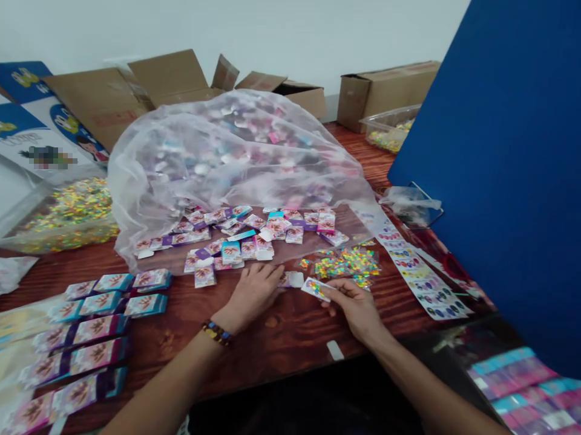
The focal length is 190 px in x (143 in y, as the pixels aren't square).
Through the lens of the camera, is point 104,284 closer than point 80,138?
Yes

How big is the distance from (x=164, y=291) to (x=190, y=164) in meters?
0.462

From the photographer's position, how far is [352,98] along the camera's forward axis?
33.92 inches

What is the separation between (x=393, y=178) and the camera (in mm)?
601

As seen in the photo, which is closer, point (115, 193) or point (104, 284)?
point (104, 284)

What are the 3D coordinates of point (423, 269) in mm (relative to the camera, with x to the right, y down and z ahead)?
(282, 148, 422)

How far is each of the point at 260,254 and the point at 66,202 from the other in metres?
0.705

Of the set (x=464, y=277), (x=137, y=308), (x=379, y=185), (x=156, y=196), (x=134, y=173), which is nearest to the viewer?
(x=137, y=308)

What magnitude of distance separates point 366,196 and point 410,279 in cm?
28.0

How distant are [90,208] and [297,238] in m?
0.711

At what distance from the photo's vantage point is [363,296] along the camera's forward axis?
0.325m

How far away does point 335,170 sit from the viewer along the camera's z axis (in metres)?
0.643

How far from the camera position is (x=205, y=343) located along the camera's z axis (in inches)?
10.08

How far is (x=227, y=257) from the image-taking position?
0.424m

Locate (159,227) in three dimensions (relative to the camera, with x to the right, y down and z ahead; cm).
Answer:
(-35.1, 3.4, 48.9)

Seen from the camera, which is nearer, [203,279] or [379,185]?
[203,279]

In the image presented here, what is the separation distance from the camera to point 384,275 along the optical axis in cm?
41.4

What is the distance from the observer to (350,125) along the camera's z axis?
0.980m

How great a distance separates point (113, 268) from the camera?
0.470 metres

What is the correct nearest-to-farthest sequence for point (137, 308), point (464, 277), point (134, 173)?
1. point (137, 308)
2. point (464, 277)
3. point (134, 173)

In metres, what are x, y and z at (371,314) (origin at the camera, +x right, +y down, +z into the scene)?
(0.123, 0.197, 0.300)

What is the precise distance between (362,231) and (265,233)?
0.249m

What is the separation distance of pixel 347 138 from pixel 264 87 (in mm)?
449
